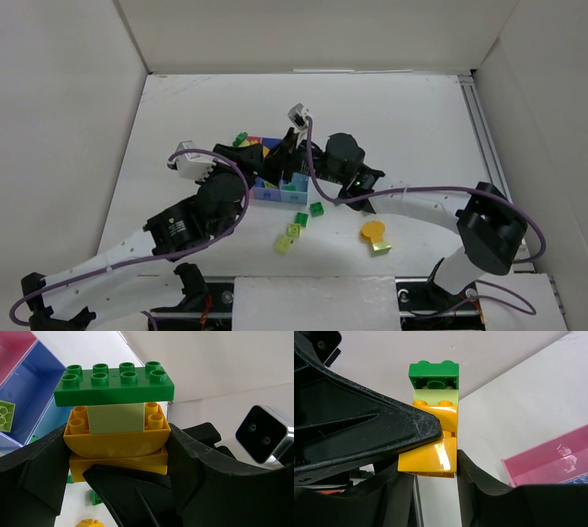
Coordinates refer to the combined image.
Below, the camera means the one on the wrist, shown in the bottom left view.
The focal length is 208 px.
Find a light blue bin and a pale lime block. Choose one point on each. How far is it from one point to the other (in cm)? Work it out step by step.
Light blue bin: pixel (53, 415), depth: about 42.7 cm
Pale lime block: pixel (116, 418), depth: about 11.8 cm
Gap in the image plane: about 14.6 cm
Depth gap = 42.7 - 11.8 = 30.9 cm
Distance = sqrt(gap in the image plane^2 + depth gap^2) = sqrt(14.6^2 + 30.9^2) = 34.2 cm
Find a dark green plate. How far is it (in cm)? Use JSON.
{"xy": [113, 383], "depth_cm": 11.2}
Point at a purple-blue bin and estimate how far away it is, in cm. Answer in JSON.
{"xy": [35, 381], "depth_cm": 40.5}
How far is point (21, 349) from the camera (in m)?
0.341
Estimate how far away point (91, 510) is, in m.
0.477
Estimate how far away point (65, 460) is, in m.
0.127
